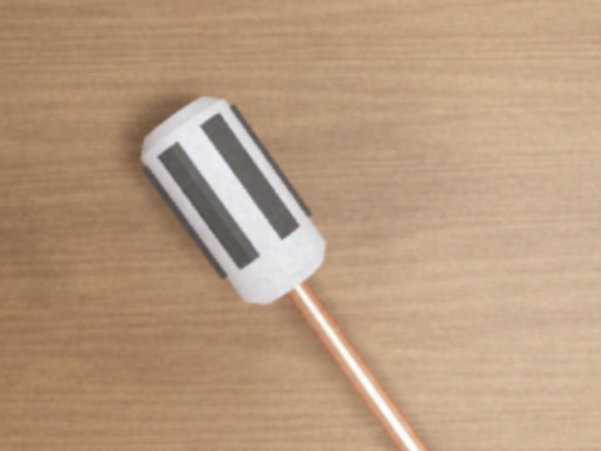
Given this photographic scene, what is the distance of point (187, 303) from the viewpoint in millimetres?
216

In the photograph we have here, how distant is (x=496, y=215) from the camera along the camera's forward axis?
0.215m

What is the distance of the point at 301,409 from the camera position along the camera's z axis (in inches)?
8.60

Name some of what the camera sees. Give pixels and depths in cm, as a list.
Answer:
- screwdriver (273, 256): 19.1 cm

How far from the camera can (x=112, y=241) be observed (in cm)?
21.4

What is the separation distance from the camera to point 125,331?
0.708 feet
